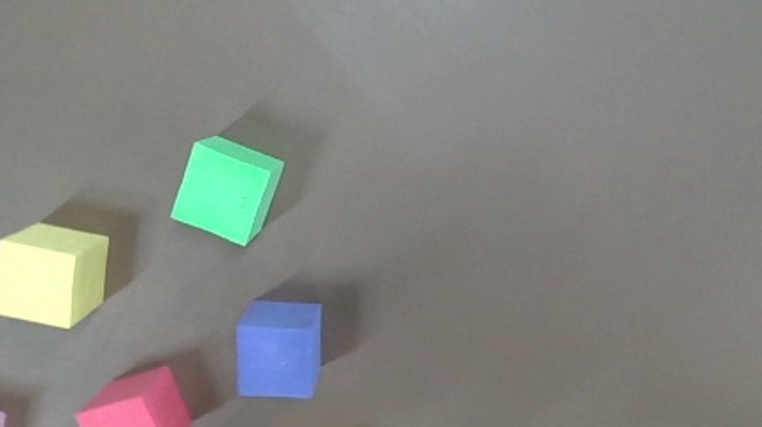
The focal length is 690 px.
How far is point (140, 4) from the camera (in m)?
0.535
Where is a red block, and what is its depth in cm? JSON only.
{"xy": [136, 422], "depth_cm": 55.8}
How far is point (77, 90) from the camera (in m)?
0.552
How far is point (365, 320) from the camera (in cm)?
60.0
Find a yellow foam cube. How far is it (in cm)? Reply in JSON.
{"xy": [52, 267], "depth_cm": 52.4}
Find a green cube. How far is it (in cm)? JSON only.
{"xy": [228, 190], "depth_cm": 51.1}
